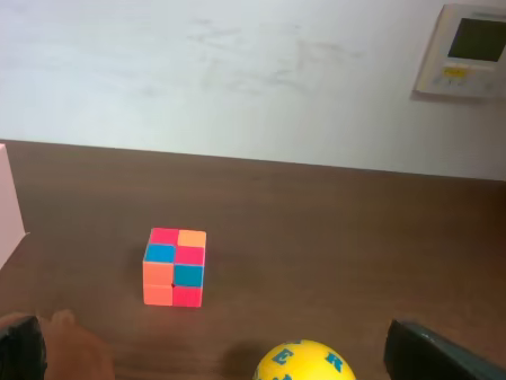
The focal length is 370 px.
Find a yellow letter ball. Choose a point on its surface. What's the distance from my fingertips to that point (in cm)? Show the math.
Where the fingertips would meet: pixel (219, 335), depth ≈ 9.5 cm
Yellow letter ball: pixel (307, 378), depth ≈ 20.5 cm
Forward = object depth - fingertip depth = 20.5 - 9.5 = 11.0 cm
Right of the fingertips ≈ 4.9 cm
Down from the fingertips ≈ 6.5 cm
Distance = sqrt(forward^2 + right^2 + down^2) = sqrt(11.0^2 + 4.9^2 + 6.5^2) = 13.7 cm
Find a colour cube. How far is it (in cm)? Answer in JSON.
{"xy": [175, 267], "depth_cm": 30.4}
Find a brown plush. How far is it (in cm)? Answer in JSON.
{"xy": [77, 355], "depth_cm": 27.2}
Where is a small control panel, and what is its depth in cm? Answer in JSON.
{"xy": [477, 51], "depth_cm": 53.6}
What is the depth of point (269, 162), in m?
0.628
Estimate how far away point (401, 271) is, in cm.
40.4
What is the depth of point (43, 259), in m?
0.362
